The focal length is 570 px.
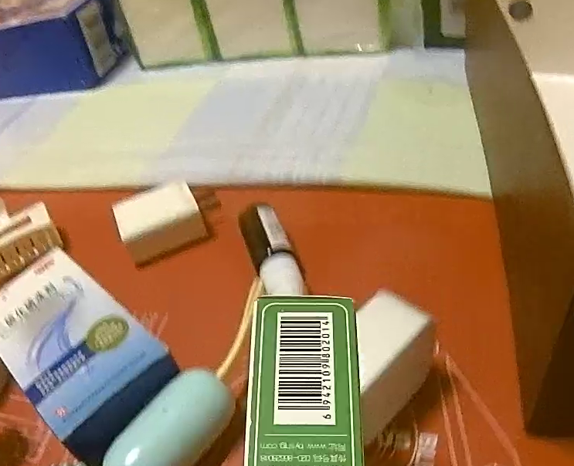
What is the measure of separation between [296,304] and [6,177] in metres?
0.409

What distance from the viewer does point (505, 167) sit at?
11.58 inches

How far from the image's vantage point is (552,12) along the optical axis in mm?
413

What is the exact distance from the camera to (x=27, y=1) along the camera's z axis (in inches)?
22.75

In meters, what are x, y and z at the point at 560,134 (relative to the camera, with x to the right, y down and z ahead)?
(0.196, -0.080, 0.388)

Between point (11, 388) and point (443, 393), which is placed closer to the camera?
point (443, 393)

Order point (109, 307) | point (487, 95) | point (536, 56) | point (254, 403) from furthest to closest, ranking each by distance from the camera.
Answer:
point (536, 56), point (487, 95), point (109, 307), point (254, 403)

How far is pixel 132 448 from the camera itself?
0.732ft

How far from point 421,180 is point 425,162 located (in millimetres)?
20

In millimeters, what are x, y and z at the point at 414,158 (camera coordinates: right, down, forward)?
(85, -53, 388)

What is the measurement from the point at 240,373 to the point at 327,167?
0.167m

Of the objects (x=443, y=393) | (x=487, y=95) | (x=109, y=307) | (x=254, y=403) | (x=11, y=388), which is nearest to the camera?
(x=254, y=403)

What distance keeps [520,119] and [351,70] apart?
0.872ft

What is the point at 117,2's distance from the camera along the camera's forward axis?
1.698ft

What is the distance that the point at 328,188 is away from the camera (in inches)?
14.99

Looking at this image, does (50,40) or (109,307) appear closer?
(109,307)

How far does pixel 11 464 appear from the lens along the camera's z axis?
25.7 cm

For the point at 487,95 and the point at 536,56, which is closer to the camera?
the point at 487,95

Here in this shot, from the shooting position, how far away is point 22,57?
550 mm

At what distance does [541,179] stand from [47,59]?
50.7cm

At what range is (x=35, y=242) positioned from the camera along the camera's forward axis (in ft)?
1.216

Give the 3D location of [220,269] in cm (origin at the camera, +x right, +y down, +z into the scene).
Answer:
(-3.9, 2.1, 33.9)

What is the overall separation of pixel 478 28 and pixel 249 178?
0.625ft
